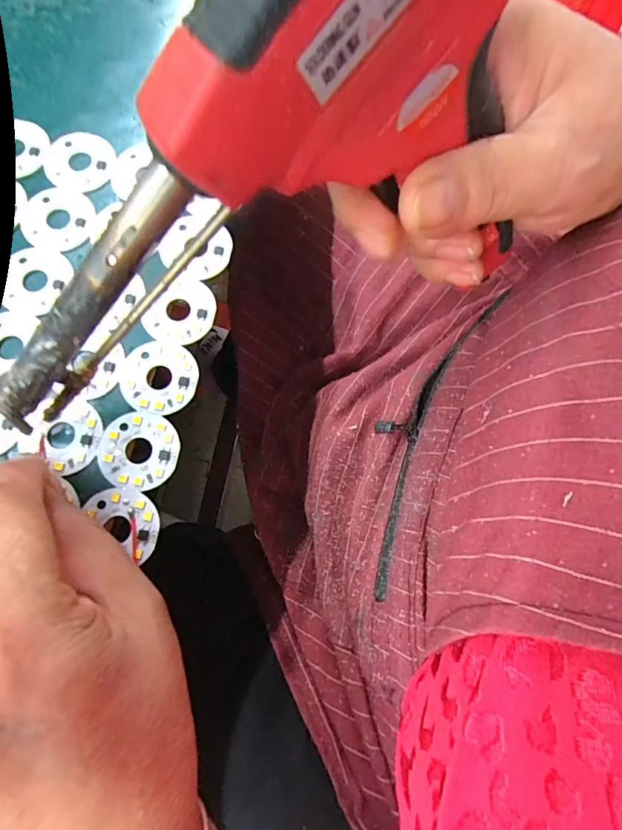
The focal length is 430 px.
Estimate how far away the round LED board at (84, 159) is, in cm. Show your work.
Edge pixels: (44, 161), (115, 161)
Actual size ≈ 3.2 cm
Size in the image = 115 − 44 = 71 px
Distance = focal length × actual size ÷ size in the image = 430 × 3.2 ÷ 71 = 19.4 cm
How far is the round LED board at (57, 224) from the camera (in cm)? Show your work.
Edge pixels: (20, 219), (94, 219)
Actual size ≈ 3.3 cm
Size in the image = 94 − 20 = 74 px
Distance = focal length × actual size ÷ size in the image = 430 × 3.3 ÷ 74 = 19.2 cm
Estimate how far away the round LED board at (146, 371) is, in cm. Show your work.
Edge pixels: (119, 378), (199, 378)
Actual size ≈ 3.3 cm
Size in the image = 199 − 119 = 80 px
Distance = focal length × actual size ÷ size in the image = 430 × 3.3 ÷ 80 = 17.7 cm
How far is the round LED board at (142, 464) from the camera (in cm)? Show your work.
Edge pixels: (97, 451), (180, 451)
Actual size ≈ 3.3 cm
Size in the image = 180 − 97 = 83 px
Distance = focal length × actual size ÷ size in the image = 430 × 3.3 ÷ 83 = 17.1 cm
